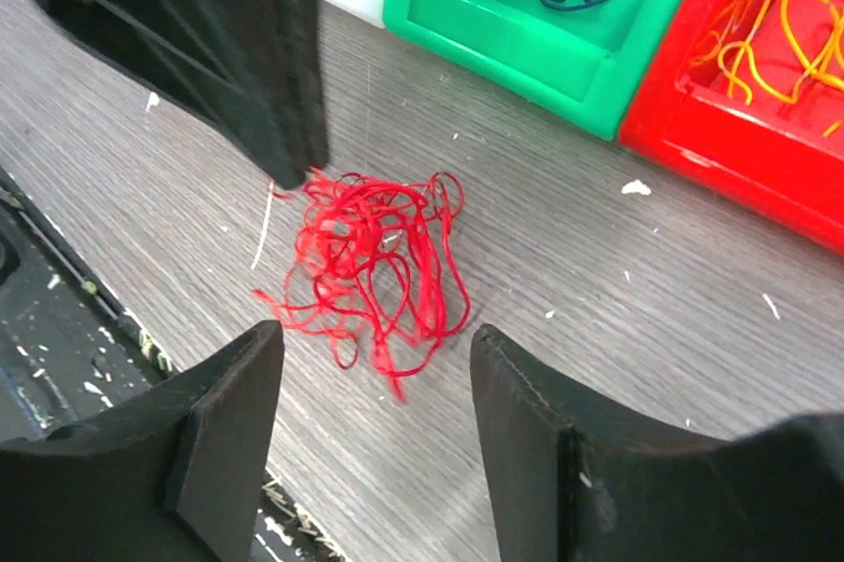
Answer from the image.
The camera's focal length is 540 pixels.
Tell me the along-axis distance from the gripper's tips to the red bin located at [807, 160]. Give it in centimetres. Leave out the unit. 4.7
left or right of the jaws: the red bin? right
